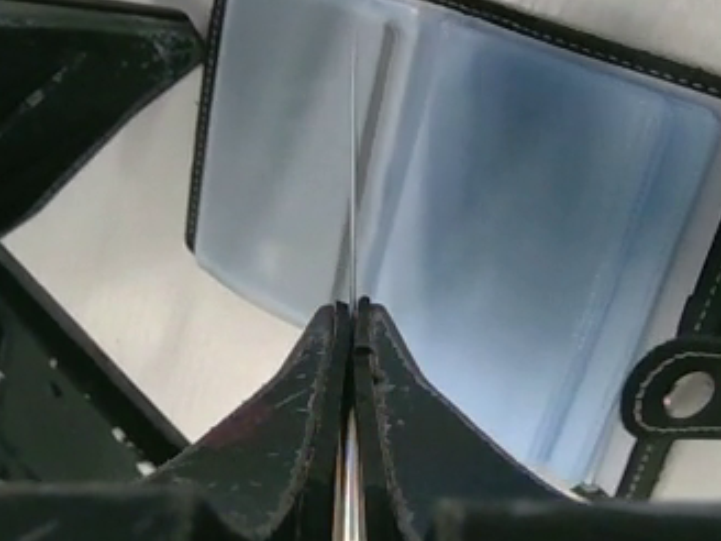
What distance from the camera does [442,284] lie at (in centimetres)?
21.0

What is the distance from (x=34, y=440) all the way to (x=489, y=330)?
24.8 cm

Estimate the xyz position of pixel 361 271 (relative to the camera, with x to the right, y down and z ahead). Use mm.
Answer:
(0, 0, 227)

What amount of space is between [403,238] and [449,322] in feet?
0.077

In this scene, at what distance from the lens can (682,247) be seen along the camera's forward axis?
0.173 m

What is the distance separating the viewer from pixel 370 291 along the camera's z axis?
22.6cm

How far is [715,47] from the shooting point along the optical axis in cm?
16.5

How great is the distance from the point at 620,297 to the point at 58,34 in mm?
153

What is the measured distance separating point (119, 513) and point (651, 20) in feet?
0.542

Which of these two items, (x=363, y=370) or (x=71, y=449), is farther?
(x=71, y=449)

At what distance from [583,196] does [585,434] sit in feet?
0.178

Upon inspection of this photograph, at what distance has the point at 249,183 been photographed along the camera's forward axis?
24.7 cm

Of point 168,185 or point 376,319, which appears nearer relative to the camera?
point 376,319

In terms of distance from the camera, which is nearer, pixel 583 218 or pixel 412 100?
pixel 583 218

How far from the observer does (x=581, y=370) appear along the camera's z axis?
19.2 cm

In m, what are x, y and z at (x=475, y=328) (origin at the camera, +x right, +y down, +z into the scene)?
(0.028, 0.014, 0.207)

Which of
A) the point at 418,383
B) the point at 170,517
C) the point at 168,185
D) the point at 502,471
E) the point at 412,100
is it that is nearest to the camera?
the point at 170,517

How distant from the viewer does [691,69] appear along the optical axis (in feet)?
0.552

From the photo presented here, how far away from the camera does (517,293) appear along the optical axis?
198 mm

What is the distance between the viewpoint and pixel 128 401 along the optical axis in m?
0.334

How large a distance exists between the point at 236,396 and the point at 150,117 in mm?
96

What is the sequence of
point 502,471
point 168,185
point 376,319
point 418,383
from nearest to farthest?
1. point 502,471
2. point 418,383
3. point 376,319
4. point 168,185

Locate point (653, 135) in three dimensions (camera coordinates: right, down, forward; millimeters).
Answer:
(60, -27, 172)
